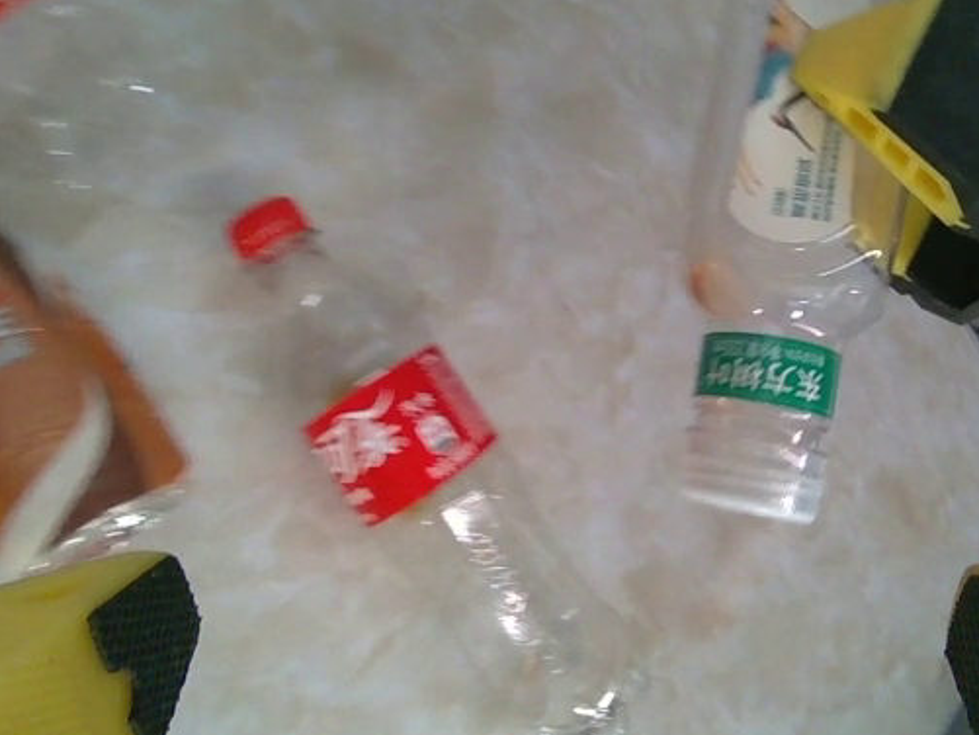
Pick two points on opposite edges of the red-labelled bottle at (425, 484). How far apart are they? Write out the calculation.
Physical span ≈ 5.6 cm
Edges: (368, 523), (497, 437)
Span in the image = √((497 - 368)² + (523 - 437)²) = 155 px
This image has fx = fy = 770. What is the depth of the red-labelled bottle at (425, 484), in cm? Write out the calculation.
Distance from the camera = focal length · physical span / span in the image = 770 · 5.6 / 155 = 27.8 cm
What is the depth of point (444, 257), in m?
0.374
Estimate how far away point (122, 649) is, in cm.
8.1
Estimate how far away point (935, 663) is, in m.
0.452
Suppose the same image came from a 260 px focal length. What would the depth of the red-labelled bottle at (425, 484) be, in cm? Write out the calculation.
Distance from the camera = focal length · physical span / span in the image = 260 · 5.6 / 155 = 9.4 cm
